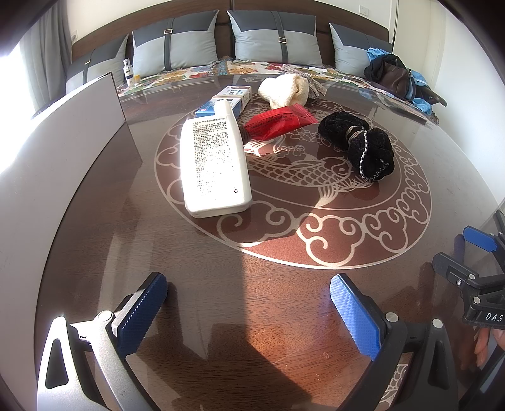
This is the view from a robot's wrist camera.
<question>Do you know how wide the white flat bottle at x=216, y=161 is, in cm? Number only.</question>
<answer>5.0</answer>
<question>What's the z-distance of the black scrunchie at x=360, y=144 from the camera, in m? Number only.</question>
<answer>0.155</answer>
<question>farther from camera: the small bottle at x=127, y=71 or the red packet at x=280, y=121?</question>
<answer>small bottle</answer>
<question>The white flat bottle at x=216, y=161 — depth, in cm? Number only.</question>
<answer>13.9</answer>
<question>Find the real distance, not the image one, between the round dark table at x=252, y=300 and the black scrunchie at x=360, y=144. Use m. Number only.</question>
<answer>0.166</answer>
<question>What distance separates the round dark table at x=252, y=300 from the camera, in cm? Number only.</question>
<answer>11.0</answer>
